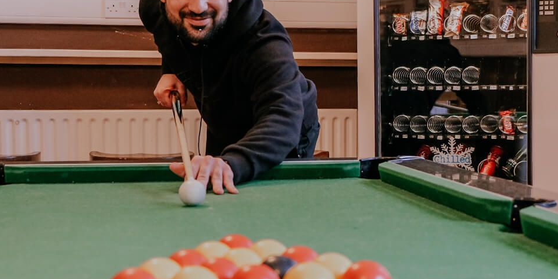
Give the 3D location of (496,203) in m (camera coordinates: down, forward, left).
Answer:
(0.13, 1.28, -0.43)

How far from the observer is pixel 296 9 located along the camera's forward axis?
13.2ft

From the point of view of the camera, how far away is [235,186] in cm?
189

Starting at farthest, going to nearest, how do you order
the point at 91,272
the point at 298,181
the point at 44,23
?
the point at 44,23 → the point at 298,181 → the point at 91,272

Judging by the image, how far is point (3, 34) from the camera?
12.9 feet

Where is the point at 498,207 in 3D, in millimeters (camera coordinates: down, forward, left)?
(136, 1269, -432)

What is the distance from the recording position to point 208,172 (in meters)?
1.84

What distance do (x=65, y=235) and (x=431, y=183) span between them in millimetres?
818

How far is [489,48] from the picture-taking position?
11.7ft

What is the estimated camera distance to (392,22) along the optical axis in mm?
3658

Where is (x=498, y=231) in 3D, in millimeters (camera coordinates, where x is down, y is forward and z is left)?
(176, 1231, -418)

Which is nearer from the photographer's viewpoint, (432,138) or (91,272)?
(91,272)

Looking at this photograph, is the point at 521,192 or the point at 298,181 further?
the point at 298,181

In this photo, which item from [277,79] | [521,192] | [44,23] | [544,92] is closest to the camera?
[521,192]

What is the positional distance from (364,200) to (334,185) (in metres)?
0.25

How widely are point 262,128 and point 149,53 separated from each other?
1925mm

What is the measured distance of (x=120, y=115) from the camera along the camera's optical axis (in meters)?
3.91

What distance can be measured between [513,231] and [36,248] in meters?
0.86

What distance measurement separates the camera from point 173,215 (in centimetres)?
148

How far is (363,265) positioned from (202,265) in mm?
221

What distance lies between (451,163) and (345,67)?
0.89m

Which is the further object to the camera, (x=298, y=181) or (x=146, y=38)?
(x=146, y=38)

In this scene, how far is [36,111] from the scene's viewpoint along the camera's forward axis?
12.9 feet
